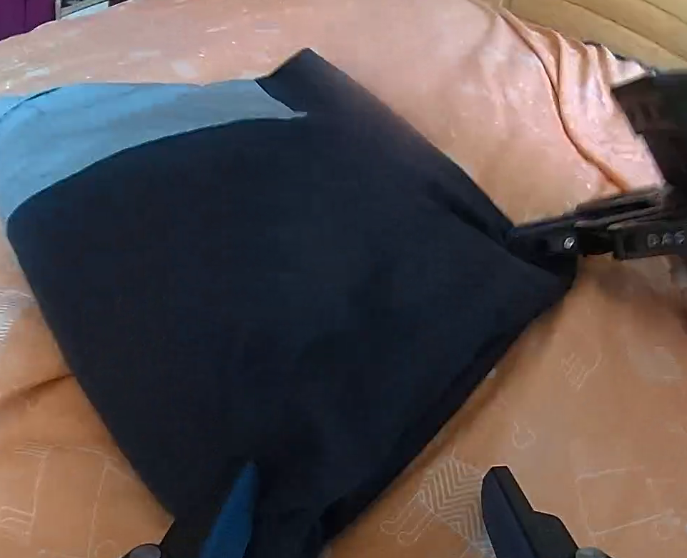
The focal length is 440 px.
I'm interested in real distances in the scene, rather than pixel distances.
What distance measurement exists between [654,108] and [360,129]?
0.581ft

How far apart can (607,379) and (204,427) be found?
0.613ft

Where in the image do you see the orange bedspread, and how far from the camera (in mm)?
(610,428), 164 mm

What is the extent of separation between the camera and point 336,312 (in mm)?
151

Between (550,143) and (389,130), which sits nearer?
(389,130)

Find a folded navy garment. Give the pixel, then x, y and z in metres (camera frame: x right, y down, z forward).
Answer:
(267, 285), at (-0.026, 0.002, 0.152)

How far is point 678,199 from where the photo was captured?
21.3 centimetres

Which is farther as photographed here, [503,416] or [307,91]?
[307,91]

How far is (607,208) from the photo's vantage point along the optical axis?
247 millimetres

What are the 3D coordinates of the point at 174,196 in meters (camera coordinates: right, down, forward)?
(-0.072, -0.037, 0.176)

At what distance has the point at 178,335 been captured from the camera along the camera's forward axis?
5.24 inches

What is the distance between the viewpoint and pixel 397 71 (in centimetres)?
54.4

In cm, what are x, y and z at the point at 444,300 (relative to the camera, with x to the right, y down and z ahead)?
(4.1, 0.8, 17.5)

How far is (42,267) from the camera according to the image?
147 millimetres

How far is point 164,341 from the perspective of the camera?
131 millimetres

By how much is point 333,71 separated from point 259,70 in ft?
0.587

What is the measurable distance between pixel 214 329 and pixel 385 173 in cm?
13.5

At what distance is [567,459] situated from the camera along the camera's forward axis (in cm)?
14.8

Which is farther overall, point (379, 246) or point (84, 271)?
point (379, 246)
